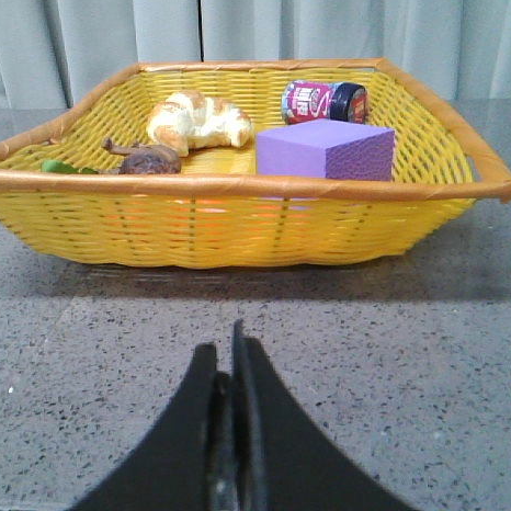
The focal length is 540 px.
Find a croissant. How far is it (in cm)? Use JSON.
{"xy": [192, 121], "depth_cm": 50.4}
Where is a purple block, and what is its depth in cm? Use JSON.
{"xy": [316, 148], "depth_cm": 29.2}
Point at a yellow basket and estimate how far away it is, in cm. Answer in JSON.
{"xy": [212, 215], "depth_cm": 26.8}
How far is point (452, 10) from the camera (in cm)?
66.8
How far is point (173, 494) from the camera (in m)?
0.063
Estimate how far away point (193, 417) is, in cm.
8.3
